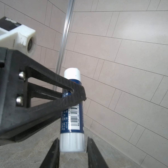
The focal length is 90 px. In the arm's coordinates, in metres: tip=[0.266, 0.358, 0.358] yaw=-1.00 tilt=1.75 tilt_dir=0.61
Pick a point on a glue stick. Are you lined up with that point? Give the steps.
Glue stick: pixel (72, 116)
Going straight down, the gripper lands at: (72, 144)
Error right in the picture ~ -0.006 m
Error up in the picture ~ 0.006 m
Picture right, in the arm's axes = (cos(yaw), sin(yaw)) = (cos(-1.00), sin(-1.00)) = (0.540, -0.841)
Picture up, in the arm's axes = (-sin(yaw), cos(yaw)) = (0.841, 0.540)
Move = error right * picture right + error up * picture up = -0.006 * (0.540, -0.841) + 0.006 * (0.841, 0.540) = (0.002, 0.008) m
Goal = tip + move = (0.266, 0.358) + (0.002, 0.008) = (0.268, 0.366) m
Length of the move = sqrt(0.002**2 + 0.008**2) = 0.008 m
Lined up (within 0.02 m)? 0.008 < 0.02, so yes
